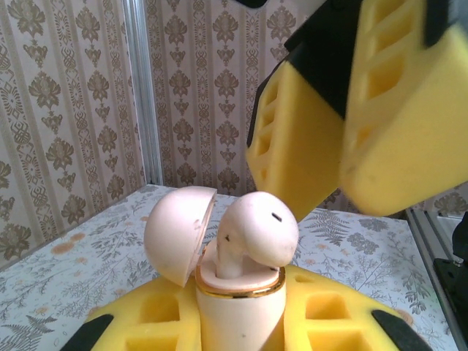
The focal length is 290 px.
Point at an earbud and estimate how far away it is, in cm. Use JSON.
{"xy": [257, 228], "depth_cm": 5.8}
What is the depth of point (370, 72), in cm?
7.1
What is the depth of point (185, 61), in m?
0.772
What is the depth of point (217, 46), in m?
0.728
